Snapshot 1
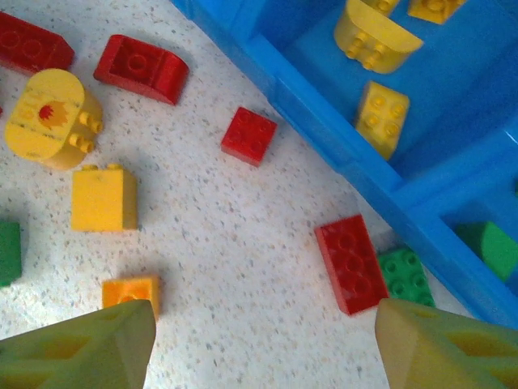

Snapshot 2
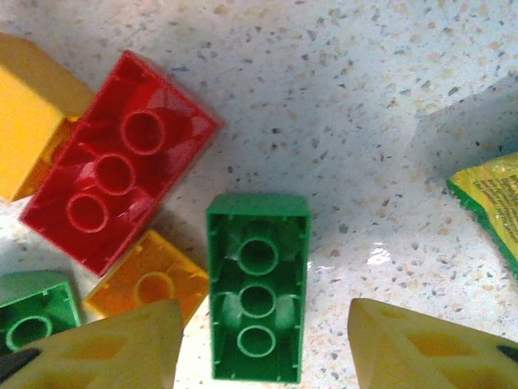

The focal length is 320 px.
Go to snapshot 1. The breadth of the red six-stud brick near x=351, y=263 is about 1.4 inches.
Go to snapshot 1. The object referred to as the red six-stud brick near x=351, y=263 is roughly 2.5 inches long.
